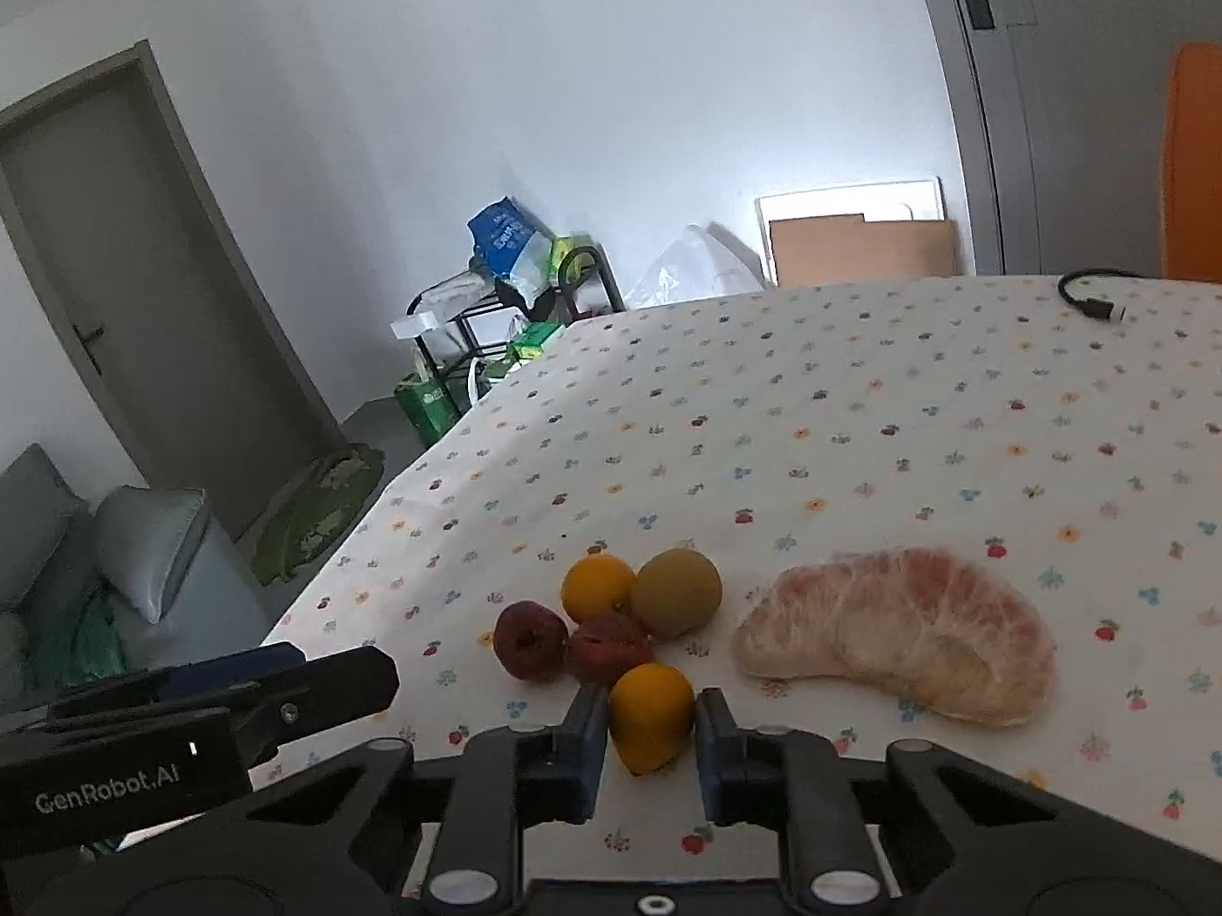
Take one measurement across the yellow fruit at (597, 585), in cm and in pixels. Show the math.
Actual span ≈ 2.4 cm
Endpoints: (561, 595), (634, 575)
Apparent span = √((634 - 561)² + (595 - 575)²) = 76 px
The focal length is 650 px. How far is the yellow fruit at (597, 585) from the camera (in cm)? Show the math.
Distance = focal length · actual span / apparent span = 650 · 2.4 / 76 = 20.5 cm
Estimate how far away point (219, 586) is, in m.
1.228
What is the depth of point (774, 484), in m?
0.243
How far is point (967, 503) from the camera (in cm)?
20.2
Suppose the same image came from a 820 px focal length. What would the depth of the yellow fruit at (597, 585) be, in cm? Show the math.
Distance = focal length · actual span / apparent span = 820 · 2.4 / 76 = 25.9 cm
